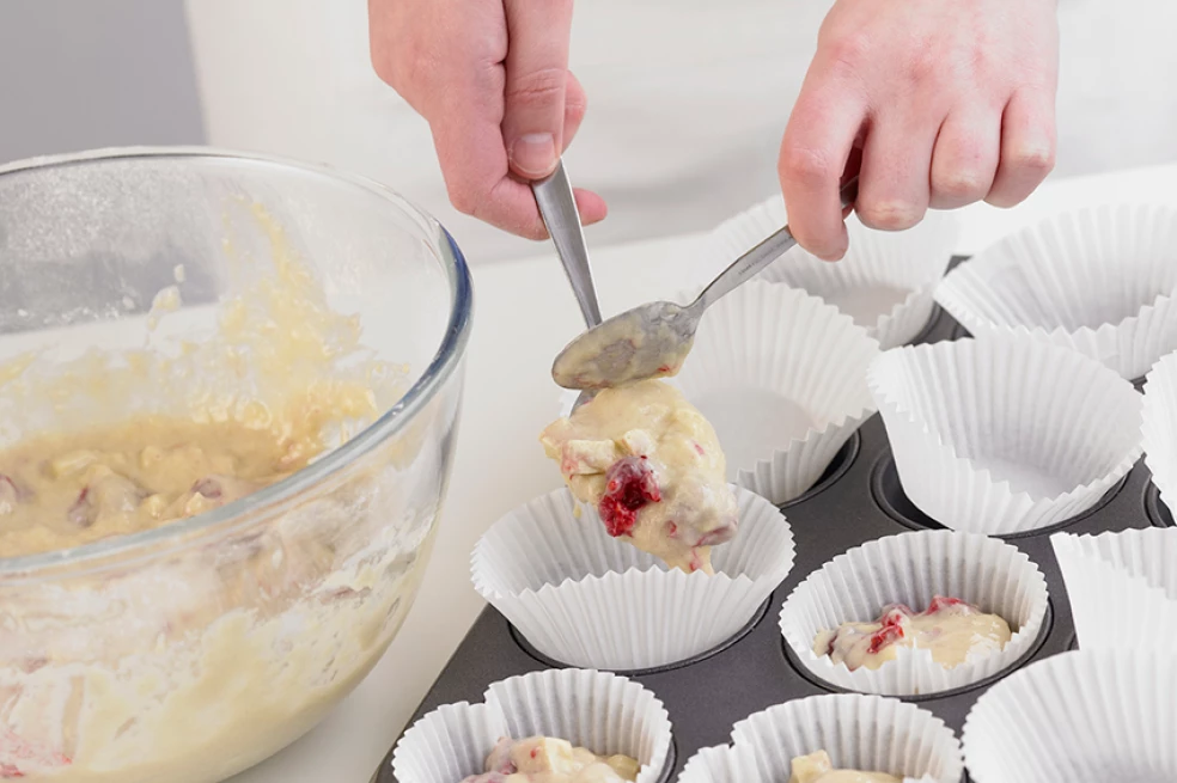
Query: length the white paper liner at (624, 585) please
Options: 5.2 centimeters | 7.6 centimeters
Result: 7.6 centimeters
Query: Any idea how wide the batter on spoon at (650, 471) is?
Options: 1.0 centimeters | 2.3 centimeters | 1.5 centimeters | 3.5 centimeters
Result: 3.5 centimeters
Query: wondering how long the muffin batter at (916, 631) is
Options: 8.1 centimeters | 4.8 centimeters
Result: 4.8 centimeters
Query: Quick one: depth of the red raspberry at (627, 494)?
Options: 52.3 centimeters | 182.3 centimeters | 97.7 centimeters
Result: 52.3 centimeters
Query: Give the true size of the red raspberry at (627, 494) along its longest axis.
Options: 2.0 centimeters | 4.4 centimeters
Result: 2.0 centimeters
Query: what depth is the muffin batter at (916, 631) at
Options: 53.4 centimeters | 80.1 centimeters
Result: 53.4 centimeters
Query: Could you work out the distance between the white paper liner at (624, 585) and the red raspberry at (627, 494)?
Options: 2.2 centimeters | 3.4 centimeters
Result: 2.2 centimeters
